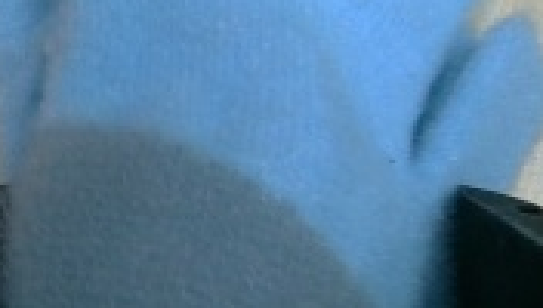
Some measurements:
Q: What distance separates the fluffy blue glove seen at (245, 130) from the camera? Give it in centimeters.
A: 8.3 cm
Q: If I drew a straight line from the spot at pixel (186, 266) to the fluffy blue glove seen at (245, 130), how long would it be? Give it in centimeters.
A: 1.8 cm
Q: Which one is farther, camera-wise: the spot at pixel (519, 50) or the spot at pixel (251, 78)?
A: the spot at pixel (519, 50)
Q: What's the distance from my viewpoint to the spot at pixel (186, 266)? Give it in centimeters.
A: 7.5 cm
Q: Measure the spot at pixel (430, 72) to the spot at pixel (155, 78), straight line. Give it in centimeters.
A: 4.0 cm
